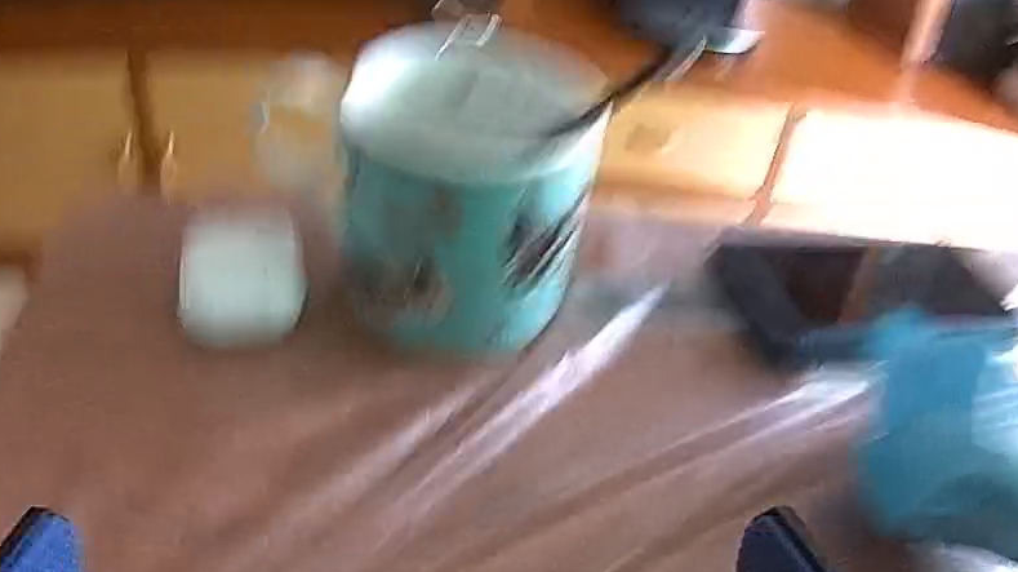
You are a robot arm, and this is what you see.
Jaw opening for the mug at (447, 181)? Measure in inches. Return JSON.
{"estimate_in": 4.5}
What distance separates the pale blue bag at (977, 455) from the camera? Measure in inches. Return JSON.
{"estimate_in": 6.9}
Distance of the mug at (447, 181) from the lens? Measure in inches. Return JSON.
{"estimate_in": 8.8}
